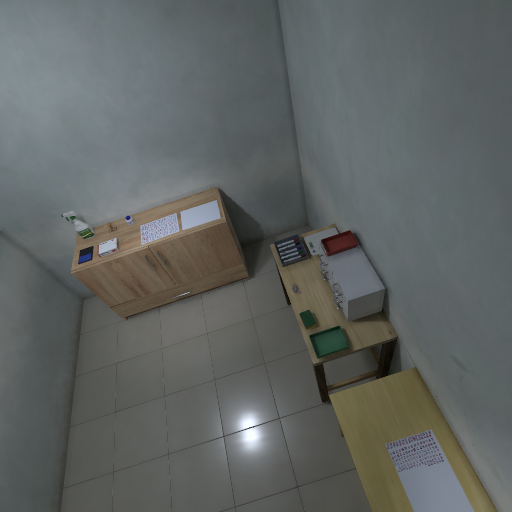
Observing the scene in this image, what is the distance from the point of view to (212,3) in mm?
1830

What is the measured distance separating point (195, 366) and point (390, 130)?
7.316 ft

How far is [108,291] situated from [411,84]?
8.281ft

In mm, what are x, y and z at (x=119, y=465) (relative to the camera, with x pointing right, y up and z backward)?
(-952, -1460, -2362)

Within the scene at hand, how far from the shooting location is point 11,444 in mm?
2069

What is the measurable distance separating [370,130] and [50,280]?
2.87 m

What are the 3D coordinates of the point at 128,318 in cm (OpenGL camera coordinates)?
(-117.2, -57.4, -311.4)

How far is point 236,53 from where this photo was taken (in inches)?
80.32

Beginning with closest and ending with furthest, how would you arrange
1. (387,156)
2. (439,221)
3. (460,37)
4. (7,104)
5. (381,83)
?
(460,37) → (439,221) → (381,83) → (387,156) → (7,104)

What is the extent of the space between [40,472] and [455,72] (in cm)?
297.4

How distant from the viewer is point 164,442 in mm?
2390

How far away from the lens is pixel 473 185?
0.81 metres

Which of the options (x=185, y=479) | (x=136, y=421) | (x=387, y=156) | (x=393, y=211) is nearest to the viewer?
(x=387, y=156)

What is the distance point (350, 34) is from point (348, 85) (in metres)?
0.19

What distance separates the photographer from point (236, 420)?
7.794 ft

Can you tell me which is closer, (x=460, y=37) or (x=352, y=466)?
(x=460, y=37)

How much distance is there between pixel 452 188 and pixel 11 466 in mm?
2692

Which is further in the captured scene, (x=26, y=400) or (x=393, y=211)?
(x=26, y=400)

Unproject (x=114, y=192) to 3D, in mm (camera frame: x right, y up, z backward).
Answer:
(-1064, 477, -2547)

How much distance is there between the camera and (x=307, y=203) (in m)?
3.02

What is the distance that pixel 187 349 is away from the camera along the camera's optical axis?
9.163 feet

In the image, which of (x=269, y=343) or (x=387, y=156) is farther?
(x=269, y=343)

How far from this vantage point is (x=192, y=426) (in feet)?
7.92
